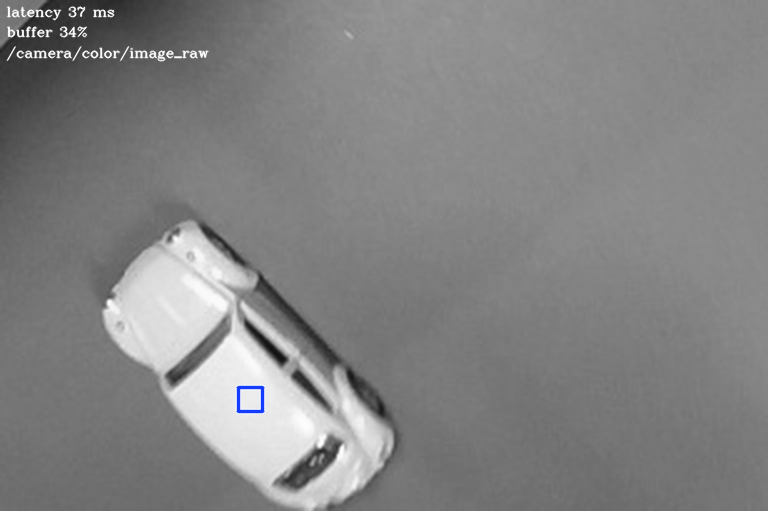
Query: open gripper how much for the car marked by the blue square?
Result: Approximately 5.1 centimeters.
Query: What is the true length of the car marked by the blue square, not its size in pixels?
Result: Approximately 10.3 centimeters.
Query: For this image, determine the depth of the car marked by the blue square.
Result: Approximately 29.9 centimeters.
